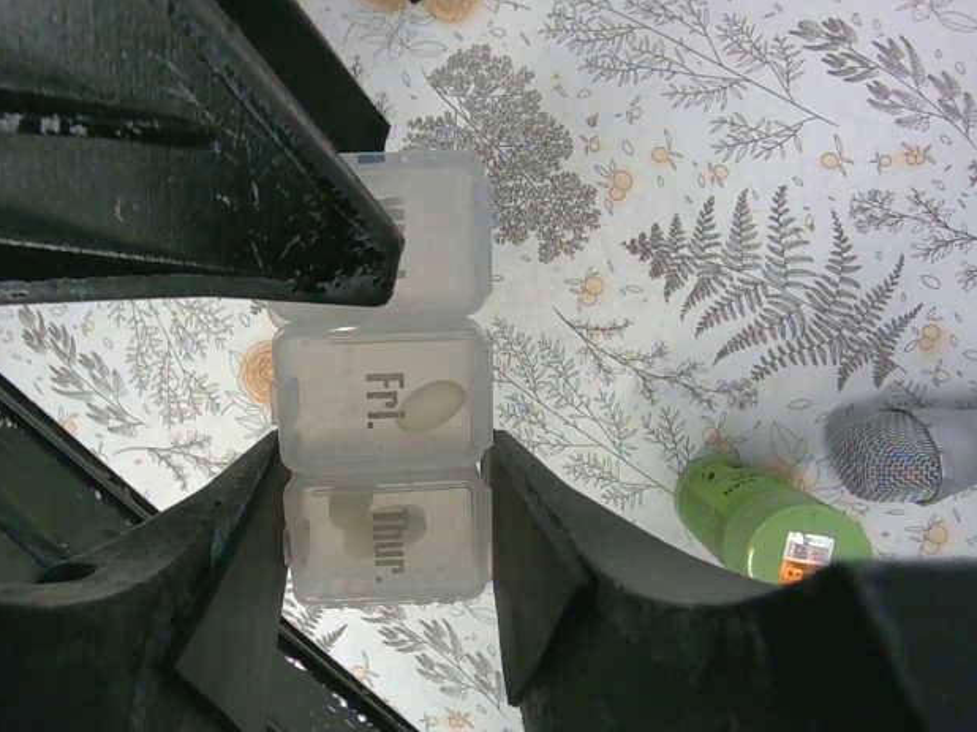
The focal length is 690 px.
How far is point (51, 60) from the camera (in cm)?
8.4
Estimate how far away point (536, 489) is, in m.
0.107
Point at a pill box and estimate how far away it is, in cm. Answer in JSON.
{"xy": [388, 538], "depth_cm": 12.6}
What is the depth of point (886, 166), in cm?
36.1
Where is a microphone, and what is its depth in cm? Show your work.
Position in the image: (919, 454)
Edge pixels: (942, 410), (947, 495)
Span in pixels = √((947 - 942)² + (495 - 410)²) = 85 px
Actual span ≈ 4.1 cm
Depth = focal length × actual span / span in pixels = 690 × 4.1 / 85 = 33.3 cm
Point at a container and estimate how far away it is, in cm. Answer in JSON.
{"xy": [773, 533], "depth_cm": 27.7}
